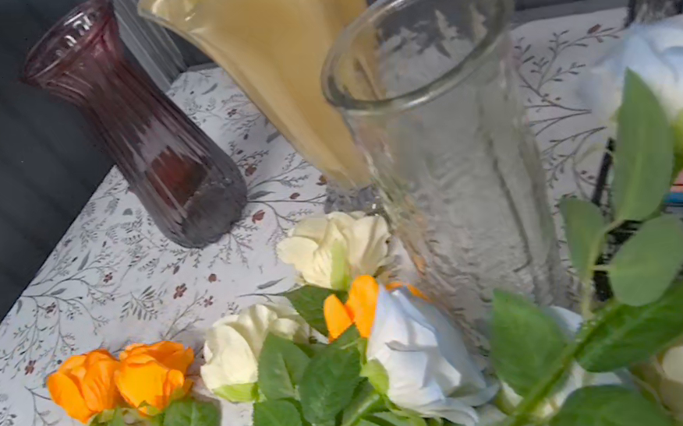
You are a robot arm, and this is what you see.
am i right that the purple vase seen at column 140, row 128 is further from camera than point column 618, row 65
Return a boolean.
True
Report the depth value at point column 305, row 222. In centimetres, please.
40.1 centimetres from the camera.
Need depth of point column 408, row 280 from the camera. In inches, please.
Maybe 15.6 inches.
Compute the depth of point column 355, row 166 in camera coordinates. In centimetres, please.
Roughly 39.2 centimetres.
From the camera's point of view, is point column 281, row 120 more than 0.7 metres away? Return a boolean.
False
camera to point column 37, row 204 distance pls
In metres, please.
Around 0.718 metres.
